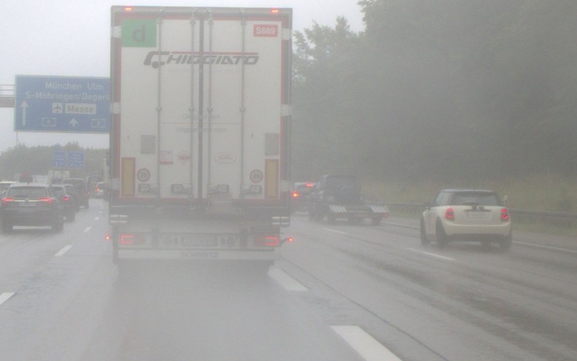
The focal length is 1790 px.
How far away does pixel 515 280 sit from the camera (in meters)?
40.7

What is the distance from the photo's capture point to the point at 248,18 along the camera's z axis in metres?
25.4

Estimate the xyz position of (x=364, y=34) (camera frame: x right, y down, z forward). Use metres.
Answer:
(1.07, -2.05, 25.44)

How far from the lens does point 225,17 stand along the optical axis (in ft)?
82.6

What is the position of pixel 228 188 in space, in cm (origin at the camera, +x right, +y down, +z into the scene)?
(-86, 11, 2544)

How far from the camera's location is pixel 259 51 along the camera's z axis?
998 inches

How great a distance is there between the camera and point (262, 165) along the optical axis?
2547 centimetres

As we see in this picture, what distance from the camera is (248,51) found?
25435 millimetres

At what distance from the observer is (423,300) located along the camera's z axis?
25.1 m

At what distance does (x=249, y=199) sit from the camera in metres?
25.5

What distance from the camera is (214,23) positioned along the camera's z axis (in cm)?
2536

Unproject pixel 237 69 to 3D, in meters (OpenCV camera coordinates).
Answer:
(-0.73, -1.57, 25.51)
